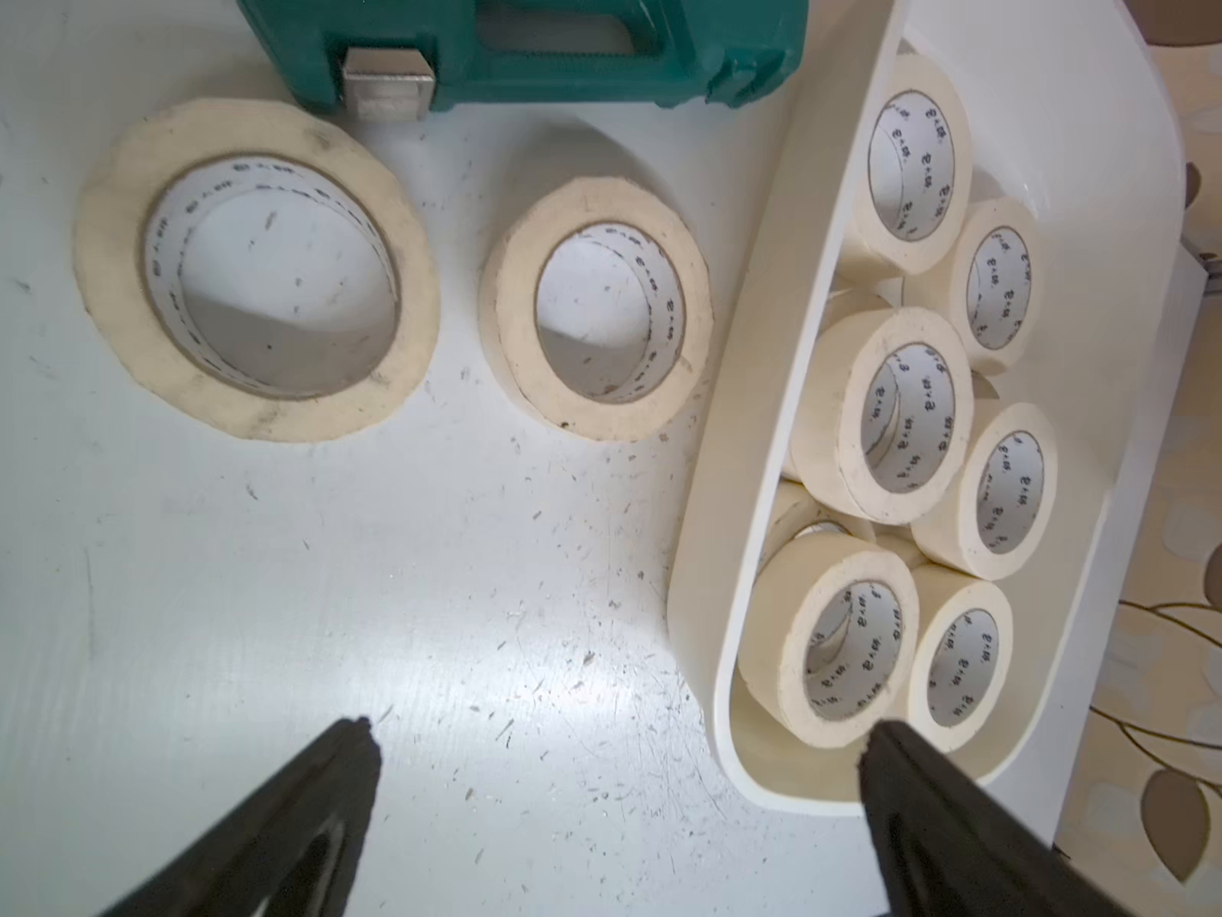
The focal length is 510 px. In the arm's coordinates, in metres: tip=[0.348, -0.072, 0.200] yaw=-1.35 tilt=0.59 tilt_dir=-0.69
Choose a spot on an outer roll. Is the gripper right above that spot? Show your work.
Outer roll: pixel (255, 413)
Going straight down, the gripper lands at: (450, 521)
Error right in the image ≈ -0.073 m
Error up in the image ≈ 0.054 m
Image right, in the arm's axes = (cos(yaw), sin(yaw)) = (cos(-1.35), sin(-1.35)) = (0.219, -0.976)
Image up, in the arm's axes = (-sin(yaw), cos(yaw)) = (0.976, 0.219)
Move = error right × image right + error up × image up = -0.073 × (0.219, -0.976) + 0.054 × (0.976, 0.219) = (0.037, 0.083) m
Target = tip + move = (0.348, -0.072) + (0.037, 0.083) = (0.385, 0.011) m
Length of the move = √(0.037² + 0.083²) = 0.091 m
Lined up (within 0.02 m)? 0.091 ≥ 0.02, so no
